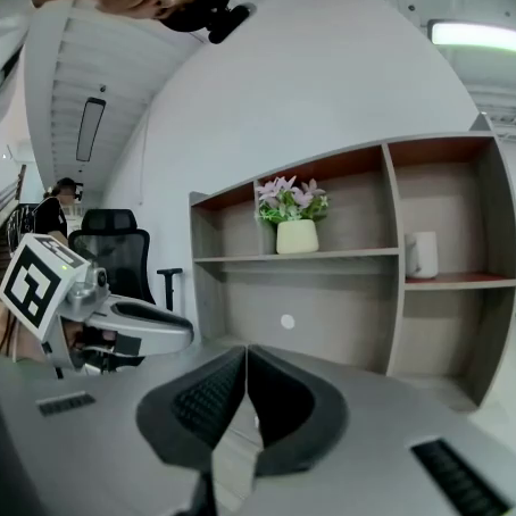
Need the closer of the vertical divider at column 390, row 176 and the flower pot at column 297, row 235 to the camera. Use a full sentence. In this photo, of the vertical divider at column 390, row 176 and the flower pot at column 297, row 235, the one closer to the camera is the vertical divider.
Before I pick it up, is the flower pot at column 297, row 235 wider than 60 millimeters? yes
